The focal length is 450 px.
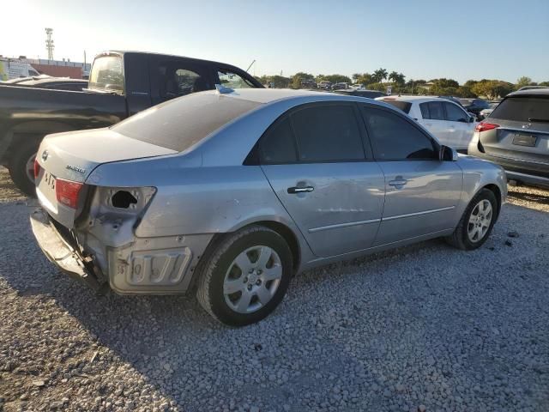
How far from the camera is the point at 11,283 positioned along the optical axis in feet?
11.5

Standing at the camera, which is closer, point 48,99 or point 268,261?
point 268,261

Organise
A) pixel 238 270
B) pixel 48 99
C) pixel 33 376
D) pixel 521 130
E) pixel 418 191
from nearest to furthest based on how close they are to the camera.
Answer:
1. pixel 33 376
2. pixel 238 270
3. pixel 418 191
4. pixel 48 99
5. pixel 521 130

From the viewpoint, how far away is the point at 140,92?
6215 mm

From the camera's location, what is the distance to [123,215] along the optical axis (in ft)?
8.53

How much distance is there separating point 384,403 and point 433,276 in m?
1.98

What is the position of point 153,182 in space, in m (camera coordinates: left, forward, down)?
(0.70, 2.59, -0.14)

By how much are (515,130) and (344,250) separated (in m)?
4.74

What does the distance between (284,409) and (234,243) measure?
3.36 feet

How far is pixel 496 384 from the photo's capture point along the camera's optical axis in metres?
2.73

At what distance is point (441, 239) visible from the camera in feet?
17.0

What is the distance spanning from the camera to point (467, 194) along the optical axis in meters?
4.66

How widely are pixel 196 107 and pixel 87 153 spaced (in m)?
1.01

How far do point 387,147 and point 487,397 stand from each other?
6.91ft

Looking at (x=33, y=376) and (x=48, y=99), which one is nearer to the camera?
(x=33, y=376)

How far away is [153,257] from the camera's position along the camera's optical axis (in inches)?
104

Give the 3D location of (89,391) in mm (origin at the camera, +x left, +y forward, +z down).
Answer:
(988, 2418, 993)

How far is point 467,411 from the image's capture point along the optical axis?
8.14ft

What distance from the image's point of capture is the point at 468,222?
485 cm

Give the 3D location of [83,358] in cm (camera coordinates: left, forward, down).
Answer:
(113, 268, 90)

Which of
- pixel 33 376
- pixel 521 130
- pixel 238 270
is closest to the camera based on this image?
pixel 33 376

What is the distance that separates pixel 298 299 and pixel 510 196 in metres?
6.09
